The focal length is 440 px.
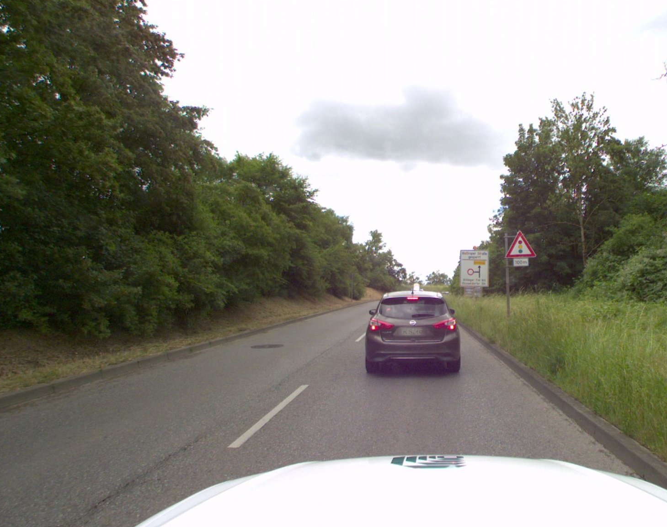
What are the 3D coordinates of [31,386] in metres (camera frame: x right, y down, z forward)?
(-4.23, 1.79, 7.34)

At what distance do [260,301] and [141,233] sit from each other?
9.71 metres

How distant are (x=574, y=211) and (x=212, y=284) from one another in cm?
2678

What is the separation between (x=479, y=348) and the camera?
11.0 meters

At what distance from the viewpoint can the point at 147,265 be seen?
14.0 metres

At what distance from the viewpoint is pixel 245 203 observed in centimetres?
2177

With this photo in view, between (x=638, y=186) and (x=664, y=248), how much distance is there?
24.4 metres

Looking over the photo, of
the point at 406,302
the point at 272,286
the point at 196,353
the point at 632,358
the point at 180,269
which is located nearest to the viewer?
the point at 632,358

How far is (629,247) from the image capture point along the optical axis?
2129 cm

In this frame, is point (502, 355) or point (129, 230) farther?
point (129, 230)

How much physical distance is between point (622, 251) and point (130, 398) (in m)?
23.9

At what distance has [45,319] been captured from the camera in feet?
34.2

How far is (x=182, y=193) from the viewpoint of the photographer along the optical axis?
16992 millimetres

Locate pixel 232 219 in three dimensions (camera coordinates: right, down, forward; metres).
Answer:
(-3.53, -1.56, 17.58)

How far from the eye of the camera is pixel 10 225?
1042 centimetres

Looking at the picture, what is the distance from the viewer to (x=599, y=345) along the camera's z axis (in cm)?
520

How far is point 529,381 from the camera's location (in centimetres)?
664

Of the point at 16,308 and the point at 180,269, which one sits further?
the point at 180,269

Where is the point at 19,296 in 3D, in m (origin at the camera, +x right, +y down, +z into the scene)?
(-6.03, 0.70, 10.23)

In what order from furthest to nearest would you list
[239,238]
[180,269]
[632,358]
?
[239,238] > [180,269] > [632,358]

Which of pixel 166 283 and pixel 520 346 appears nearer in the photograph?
pixel 520 346

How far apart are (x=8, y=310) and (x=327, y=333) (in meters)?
8.22

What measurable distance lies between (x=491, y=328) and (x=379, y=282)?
61729 mm
